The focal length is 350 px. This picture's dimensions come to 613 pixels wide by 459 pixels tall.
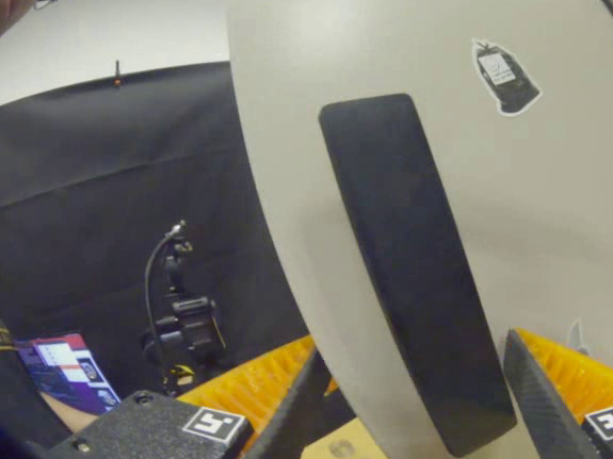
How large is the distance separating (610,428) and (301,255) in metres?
0.109

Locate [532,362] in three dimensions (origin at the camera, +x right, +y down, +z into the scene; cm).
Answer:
(7.6, 5.8, 9.6)

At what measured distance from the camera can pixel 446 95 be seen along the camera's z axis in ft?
0.417

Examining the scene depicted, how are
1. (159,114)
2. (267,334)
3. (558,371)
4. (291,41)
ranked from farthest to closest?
(159,114), (267,334), (291,41), (558,371)

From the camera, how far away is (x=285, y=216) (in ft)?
0.369

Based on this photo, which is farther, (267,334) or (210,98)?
(210,98)

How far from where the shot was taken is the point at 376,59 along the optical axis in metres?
0.122

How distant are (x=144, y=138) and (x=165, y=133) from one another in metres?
0.093

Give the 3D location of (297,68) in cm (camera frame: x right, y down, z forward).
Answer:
(-0.7, -6.6, 11.6)

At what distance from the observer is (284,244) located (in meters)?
0.112

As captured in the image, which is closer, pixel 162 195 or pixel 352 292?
pixel 352 292

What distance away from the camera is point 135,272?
1.063 metres

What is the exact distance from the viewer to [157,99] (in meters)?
1.263

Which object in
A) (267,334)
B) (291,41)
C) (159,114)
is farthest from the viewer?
(159,114)

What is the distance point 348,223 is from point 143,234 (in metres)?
1.149

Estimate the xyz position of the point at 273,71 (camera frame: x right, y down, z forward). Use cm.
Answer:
(-1.6, -6.4, 11.4)

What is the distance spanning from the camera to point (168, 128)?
4.089 feet

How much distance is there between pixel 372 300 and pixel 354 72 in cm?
9.7

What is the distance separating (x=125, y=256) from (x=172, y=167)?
1.288ft

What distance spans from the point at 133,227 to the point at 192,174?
0.303m

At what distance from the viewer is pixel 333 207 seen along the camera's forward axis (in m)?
0.116

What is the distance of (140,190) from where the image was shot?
3.777ft

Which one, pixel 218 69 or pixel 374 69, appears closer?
pixel 374 69
